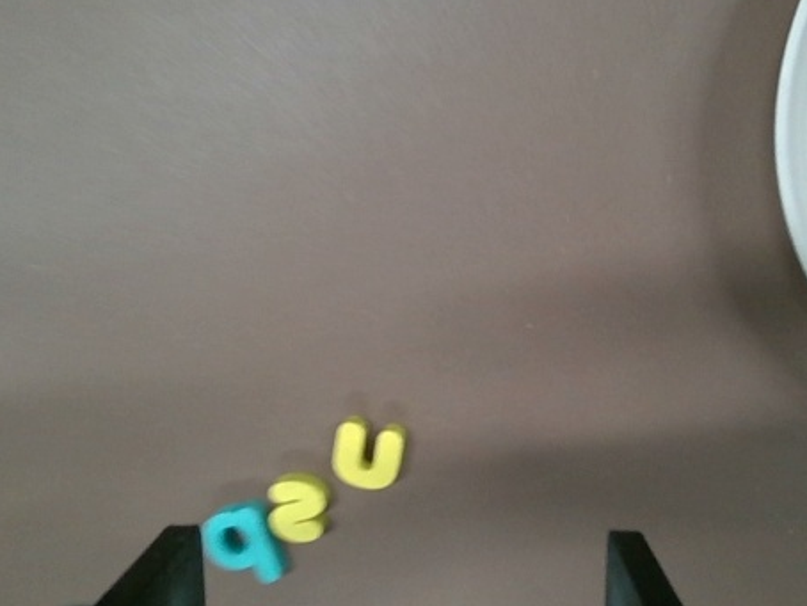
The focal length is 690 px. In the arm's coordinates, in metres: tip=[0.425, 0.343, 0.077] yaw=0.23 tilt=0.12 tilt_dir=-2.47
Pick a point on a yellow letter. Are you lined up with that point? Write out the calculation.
Yellow letter: pixel (354, 470)
Where the gripper would land: (449, 420)
Gap right in the picture ~ -0.033 m
Gap up in the picture ~ -0.016 m
Picture right, in the arm's axes = (cos(yaw), sin(yaw)) = (cos(0.23), sin(0.23)) = (0.974, 0.228)
Picture up, in the arm's axes = (-sin(yaw), cos(yaw)) = (-0.228, 0.974)
Move = gap right * picture right + gap up * picture up = -0.033 * (0.974, 0.228) + (-0.016) * (-0.228, 0.974) = (-0.028, -0.023) m
New position = tip + move = (0.425, 0.343) + (-0.028, -0.023) = (0.397, 0.320) m
Distance to move = sqrt((-0.028)**2 + (-0.023)**2) = 0.036 m
Lined up (within 0.02 m)? 0.036 >= 0.02, so no
